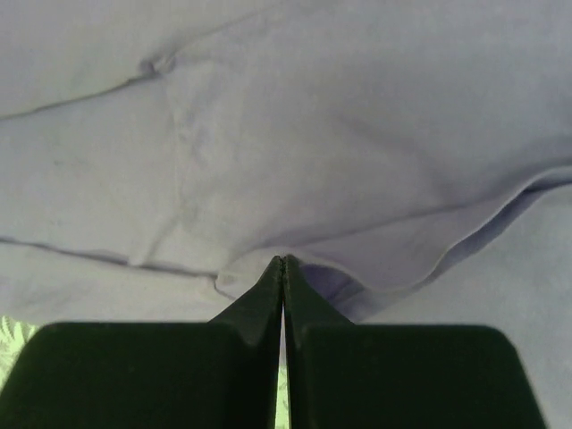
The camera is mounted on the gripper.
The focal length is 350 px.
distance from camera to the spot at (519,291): 17.0 centimetres
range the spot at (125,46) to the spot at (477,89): 18.6 centimetres
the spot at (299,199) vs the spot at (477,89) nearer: the spot at (477,89)
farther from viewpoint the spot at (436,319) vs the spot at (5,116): the spot at (5,116)
